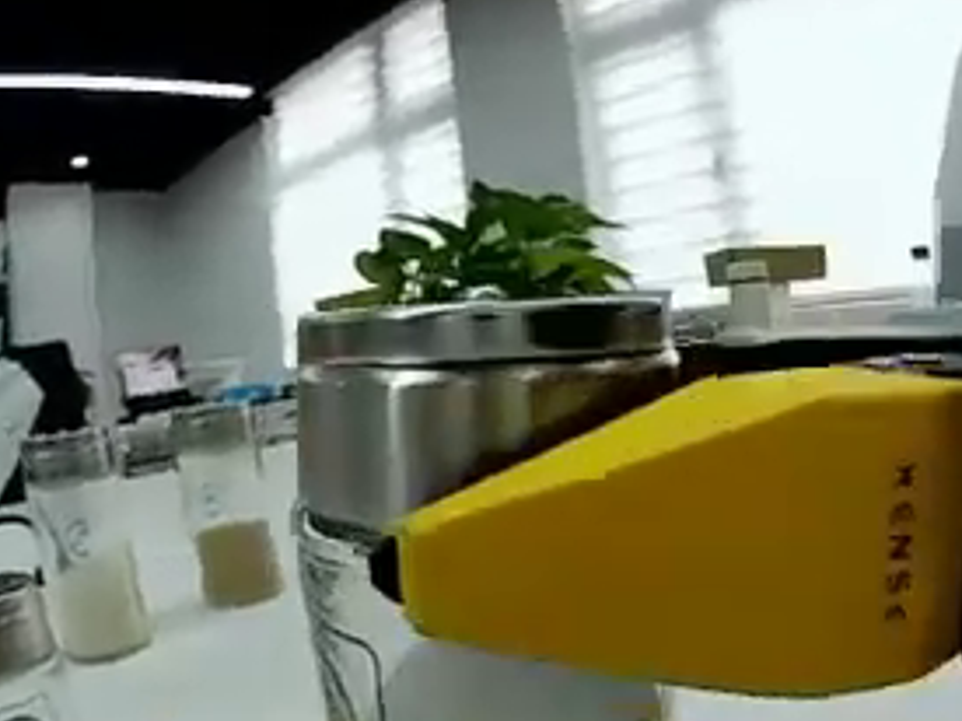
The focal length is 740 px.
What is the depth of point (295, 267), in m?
4.133
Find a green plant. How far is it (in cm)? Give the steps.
Location: (519, 246)
Edges: (374, 247), (595, 236)
Span in pixels = √((595 - 374)² + (247 - 236)²) = 221 px
Actual span ≈ 30.5 cm
Depth = focal length · actual span / span in pixels = 740 · 30.5 / 221 = 102.1 cm
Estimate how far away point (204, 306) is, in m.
4.915
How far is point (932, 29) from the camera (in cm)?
181.4
